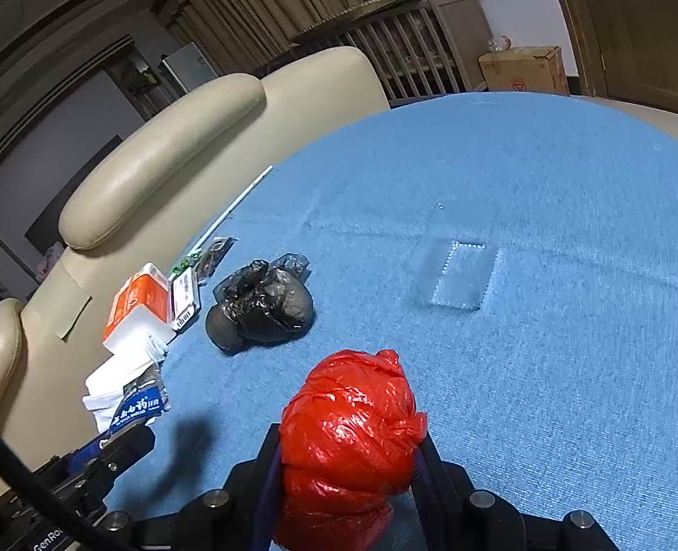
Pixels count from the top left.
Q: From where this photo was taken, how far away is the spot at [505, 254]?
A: Seen from the camera, the spot at [505, 254] lies at a depth of 264 millimeters.
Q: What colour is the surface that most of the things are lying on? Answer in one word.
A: Blue
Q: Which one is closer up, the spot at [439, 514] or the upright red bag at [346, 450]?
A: Looking at the spot at [439, 514] and the upright red bag at [346, 450], what sits nearer the lens is the spot at [439, 514].
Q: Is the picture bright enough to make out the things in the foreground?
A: Yes, the foreground is well lit and its objects are easy to make out.
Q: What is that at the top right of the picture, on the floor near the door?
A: It is a brown cardboard box.
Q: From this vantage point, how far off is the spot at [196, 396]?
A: The spot at [196, 396] sits 316 millimeters from the camera.
